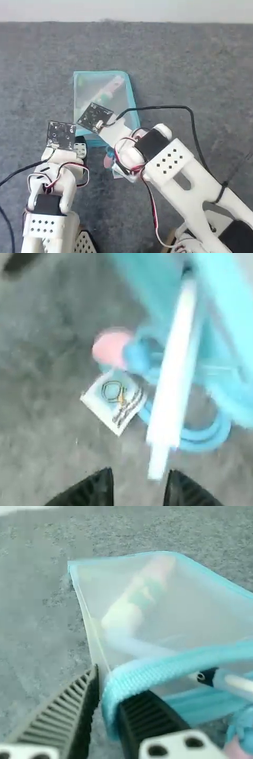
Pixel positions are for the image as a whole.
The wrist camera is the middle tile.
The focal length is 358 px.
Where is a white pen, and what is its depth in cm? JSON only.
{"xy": [171, 382], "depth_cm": 10.8}
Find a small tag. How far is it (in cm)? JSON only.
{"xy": [115, 401], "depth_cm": 19.4}
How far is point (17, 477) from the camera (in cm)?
21.0
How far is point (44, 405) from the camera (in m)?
0.202
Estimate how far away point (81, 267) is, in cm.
18.9
